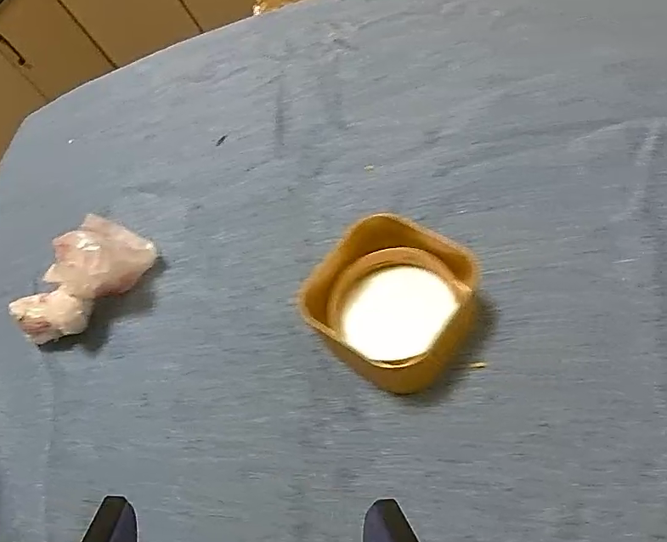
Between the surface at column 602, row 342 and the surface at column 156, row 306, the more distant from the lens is the surface at column 156, row 306.
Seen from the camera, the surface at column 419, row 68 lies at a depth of 0.341 meters.
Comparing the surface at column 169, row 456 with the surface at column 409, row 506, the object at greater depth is the surface at column 169, row 456.
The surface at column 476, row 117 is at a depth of 0.301 meters.
